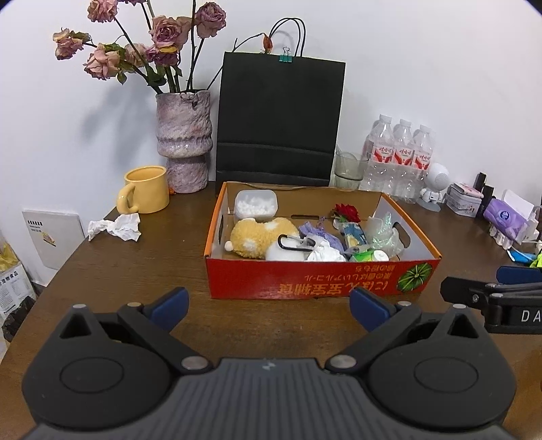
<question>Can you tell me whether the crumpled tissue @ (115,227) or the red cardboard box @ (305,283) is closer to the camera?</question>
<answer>the red cardboard box</answer>
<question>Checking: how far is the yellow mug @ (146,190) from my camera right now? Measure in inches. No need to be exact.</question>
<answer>18 inches</answer>
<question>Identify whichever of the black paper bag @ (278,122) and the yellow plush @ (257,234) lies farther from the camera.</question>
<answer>the black paper bag</answer>
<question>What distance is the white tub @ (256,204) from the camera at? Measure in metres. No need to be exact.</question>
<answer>0.40 metres</answer>
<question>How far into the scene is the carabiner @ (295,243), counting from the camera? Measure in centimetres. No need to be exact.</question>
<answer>35 centimetres</answer>
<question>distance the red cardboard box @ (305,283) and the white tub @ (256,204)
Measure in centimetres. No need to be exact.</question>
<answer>16 centimetres</answer>
